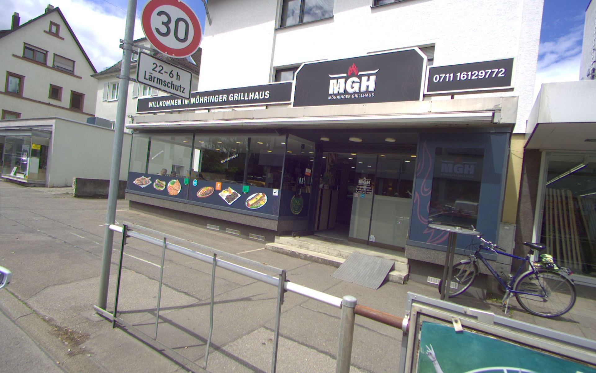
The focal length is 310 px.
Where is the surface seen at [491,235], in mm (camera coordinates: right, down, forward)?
(3079, 621, 4905)

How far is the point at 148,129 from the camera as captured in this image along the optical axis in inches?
393

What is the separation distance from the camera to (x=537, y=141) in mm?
6334

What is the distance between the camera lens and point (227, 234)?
809cm

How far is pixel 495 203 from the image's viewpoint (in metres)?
4.91

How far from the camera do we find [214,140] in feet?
32.4

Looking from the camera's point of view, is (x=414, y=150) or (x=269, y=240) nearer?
(x=414, y=150)

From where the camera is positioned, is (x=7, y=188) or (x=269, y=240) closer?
(x=269, y=240)

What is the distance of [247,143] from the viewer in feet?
31.6

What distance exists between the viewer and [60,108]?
26.5 meters

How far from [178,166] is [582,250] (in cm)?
2035

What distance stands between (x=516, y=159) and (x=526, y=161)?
0.29 metres

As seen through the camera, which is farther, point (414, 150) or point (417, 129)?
point (414, 150)

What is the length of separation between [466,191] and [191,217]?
6995 millimetres

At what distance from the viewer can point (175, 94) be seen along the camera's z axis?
333 centimetres

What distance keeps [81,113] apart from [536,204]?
110 ft

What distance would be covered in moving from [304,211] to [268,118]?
2.37m

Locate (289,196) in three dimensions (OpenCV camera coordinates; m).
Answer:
(-0.23, 0.05, 7.35)

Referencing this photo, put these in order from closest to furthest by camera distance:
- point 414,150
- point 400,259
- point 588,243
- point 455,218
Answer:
1. point 455,218
2. point 400,259
3. point 414,150
4. point 588,243

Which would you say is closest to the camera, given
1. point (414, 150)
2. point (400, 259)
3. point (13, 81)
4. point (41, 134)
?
point (400, 259)

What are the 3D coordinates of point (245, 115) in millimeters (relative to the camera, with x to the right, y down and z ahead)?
(-1368, -1919, 7715)

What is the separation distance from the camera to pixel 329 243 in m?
7.04

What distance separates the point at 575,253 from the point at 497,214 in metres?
4.07
